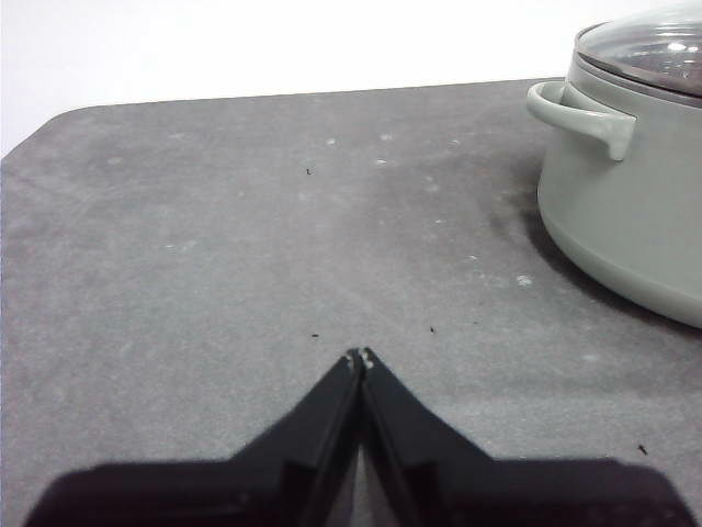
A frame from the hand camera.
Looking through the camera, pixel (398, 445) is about 8 cm away.
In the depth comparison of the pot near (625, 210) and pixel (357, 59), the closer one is the pot near (625, 210).
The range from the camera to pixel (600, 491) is 5 cm.
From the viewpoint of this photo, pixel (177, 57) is 69 cm away.
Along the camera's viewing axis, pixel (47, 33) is 65 cm out.
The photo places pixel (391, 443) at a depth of 8 cm.
